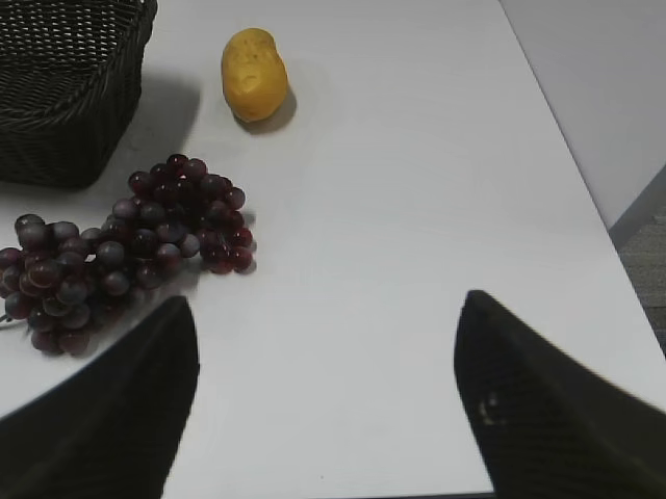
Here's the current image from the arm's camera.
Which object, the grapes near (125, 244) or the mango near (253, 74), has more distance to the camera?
The mango
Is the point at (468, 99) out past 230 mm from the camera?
Yes
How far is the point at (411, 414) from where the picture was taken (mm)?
301 mm
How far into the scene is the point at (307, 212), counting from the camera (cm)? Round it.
40 cm
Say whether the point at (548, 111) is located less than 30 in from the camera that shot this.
Yes
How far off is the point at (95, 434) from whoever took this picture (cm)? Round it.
7 cm
